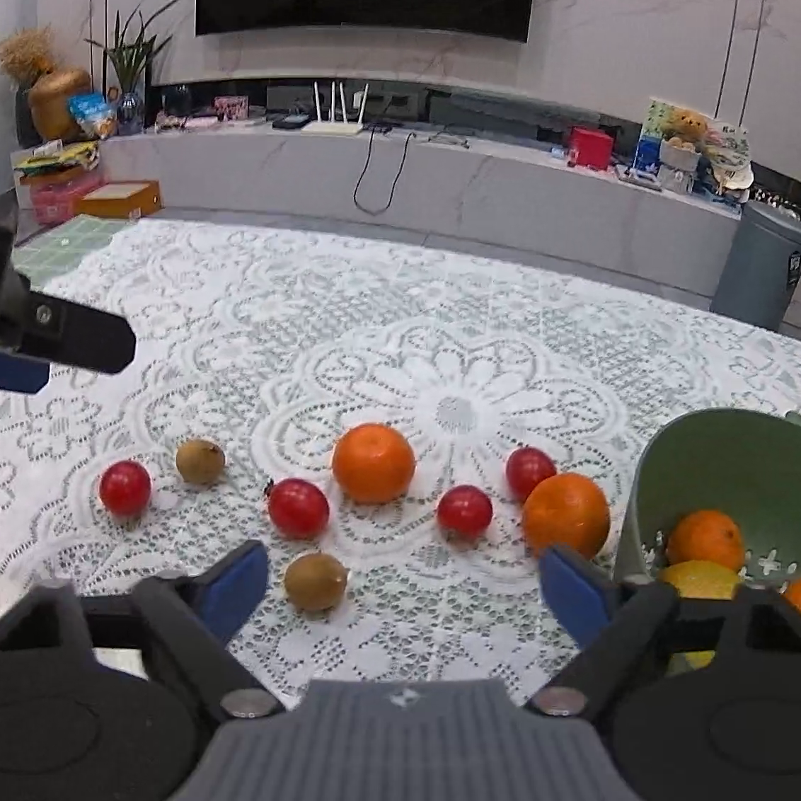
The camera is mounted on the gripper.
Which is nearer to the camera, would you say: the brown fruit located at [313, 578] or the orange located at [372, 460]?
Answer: the brown fruit
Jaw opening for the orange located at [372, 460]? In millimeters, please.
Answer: 44mm
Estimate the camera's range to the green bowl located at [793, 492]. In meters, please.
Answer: 0.250m
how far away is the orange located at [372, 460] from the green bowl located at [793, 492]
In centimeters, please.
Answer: 24.8cm
